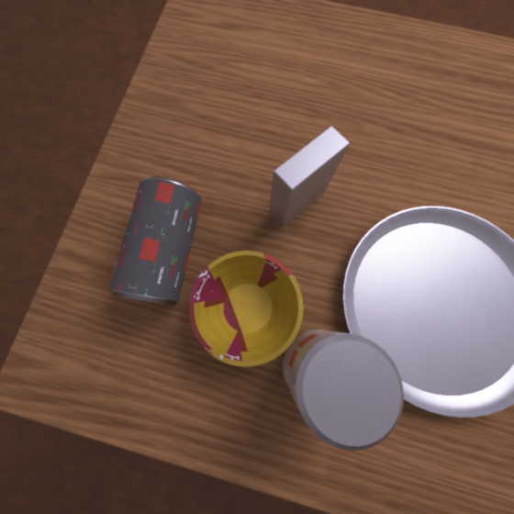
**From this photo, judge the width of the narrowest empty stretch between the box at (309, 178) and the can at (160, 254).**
0.08 meters

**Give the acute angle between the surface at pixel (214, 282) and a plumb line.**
29 deg

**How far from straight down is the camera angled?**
13 deg

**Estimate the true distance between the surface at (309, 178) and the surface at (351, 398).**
0.17 meters

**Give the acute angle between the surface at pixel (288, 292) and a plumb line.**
26 deg

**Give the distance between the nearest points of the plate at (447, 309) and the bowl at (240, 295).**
0.06 meters

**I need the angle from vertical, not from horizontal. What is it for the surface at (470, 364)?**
90 deg

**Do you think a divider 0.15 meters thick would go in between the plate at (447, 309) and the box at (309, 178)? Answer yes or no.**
no

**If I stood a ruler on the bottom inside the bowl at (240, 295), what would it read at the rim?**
0.04 meters

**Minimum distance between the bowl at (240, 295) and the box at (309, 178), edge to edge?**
0.05 meters

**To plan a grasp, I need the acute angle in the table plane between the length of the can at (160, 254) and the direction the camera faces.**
9 deg

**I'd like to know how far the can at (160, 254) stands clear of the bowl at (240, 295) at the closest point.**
0.02 meters

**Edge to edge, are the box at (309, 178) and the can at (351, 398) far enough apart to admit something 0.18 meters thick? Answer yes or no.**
no

